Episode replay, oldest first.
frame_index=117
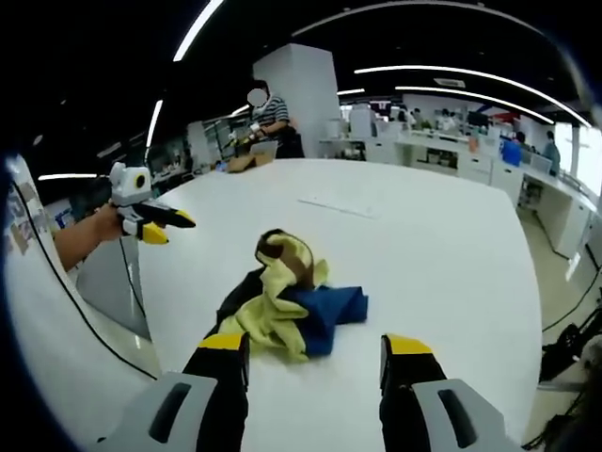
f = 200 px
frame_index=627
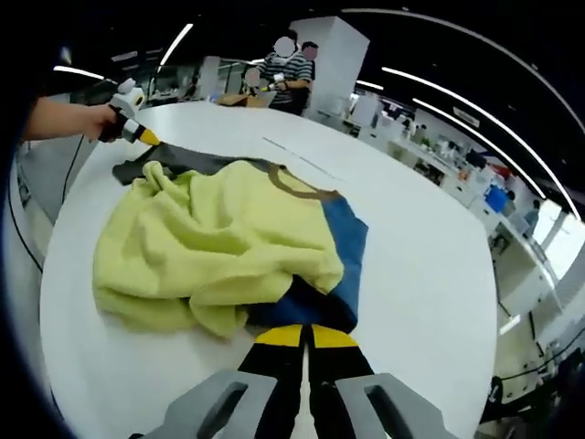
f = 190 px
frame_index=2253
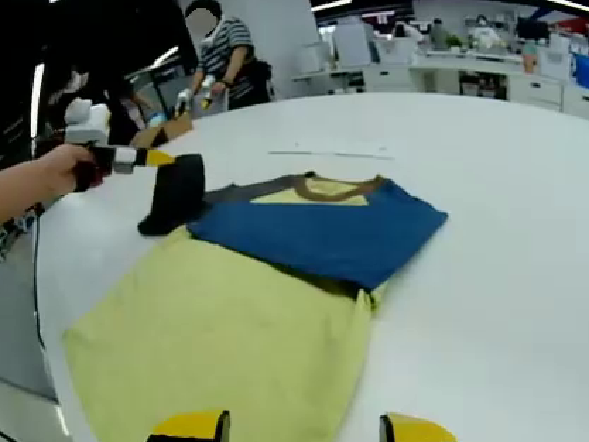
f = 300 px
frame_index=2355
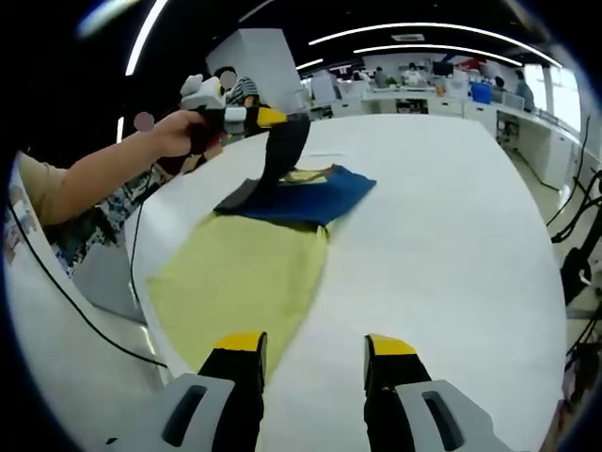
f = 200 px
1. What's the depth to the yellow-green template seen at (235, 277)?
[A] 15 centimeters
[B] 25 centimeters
B
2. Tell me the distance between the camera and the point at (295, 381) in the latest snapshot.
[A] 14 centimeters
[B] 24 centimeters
A
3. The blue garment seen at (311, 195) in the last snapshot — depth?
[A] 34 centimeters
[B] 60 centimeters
A
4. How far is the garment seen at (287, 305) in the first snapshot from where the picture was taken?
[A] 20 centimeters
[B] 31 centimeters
A
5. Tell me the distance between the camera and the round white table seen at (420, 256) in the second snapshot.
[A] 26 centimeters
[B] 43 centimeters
A
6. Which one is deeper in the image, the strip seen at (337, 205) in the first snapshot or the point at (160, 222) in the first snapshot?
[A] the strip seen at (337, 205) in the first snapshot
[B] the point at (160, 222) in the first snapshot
A
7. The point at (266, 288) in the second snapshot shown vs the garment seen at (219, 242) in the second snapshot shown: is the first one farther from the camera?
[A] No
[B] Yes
A
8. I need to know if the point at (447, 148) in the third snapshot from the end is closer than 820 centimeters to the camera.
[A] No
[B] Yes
B
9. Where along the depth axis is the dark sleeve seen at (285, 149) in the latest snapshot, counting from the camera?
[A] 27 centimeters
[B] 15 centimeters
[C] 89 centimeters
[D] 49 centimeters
A
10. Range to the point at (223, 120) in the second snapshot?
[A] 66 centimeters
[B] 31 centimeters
A
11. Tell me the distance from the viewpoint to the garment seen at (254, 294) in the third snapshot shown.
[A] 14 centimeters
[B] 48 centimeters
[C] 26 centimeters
C
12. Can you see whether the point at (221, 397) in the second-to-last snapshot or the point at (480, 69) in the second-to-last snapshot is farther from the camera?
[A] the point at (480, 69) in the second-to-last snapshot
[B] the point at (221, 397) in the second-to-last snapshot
A
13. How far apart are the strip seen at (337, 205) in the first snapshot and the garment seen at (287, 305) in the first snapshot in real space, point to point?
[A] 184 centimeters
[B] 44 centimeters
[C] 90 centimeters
B
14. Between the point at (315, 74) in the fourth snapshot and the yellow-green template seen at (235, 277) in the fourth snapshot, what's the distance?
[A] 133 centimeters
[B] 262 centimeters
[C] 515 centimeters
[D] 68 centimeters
B
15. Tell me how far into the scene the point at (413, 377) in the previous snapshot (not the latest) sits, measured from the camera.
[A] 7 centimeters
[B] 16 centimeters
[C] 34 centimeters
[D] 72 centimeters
B
